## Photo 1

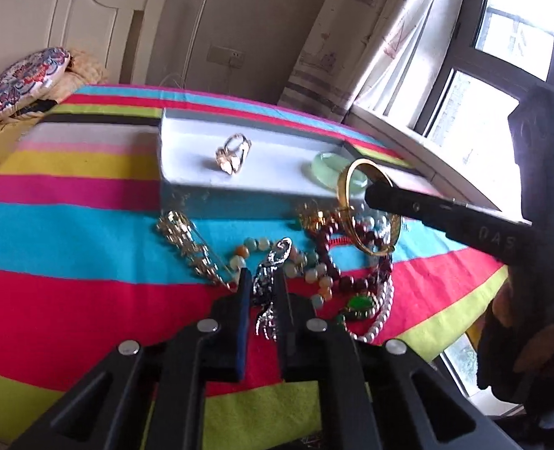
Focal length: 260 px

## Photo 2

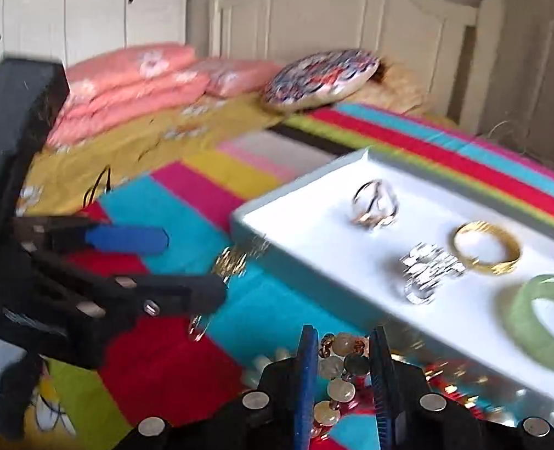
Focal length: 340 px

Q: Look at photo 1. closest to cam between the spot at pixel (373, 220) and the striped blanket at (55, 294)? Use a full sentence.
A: Looking at the spot at pixel (373, 220) and the striped blanket at (55, 294), what sits nearer the lens is the striped blanket at (55, 294).
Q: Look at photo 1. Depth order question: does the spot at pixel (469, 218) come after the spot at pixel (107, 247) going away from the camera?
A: No
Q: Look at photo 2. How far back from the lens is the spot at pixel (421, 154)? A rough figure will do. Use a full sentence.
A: Looking through the camera, the spot at pixel (421, 154) is about 398 mm away.
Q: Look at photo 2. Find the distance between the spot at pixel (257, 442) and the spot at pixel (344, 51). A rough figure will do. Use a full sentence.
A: The 3D distance between the spot at pixel (257, 442) and the spot at pixel (344, 51) comes to 1142 mm.
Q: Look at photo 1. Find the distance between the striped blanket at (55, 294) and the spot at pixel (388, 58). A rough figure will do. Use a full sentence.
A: The estimated distance from the spot at pixel (388, 58) to the striped blanket at (55, 294) is 1012 mm.
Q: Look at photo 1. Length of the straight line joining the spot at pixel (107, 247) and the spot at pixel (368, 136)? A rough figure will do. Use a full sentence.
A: Measured in 3D, the distance from the spot at pixel (107, 247) to the spot at pixel (368, 136) is 738 mm.
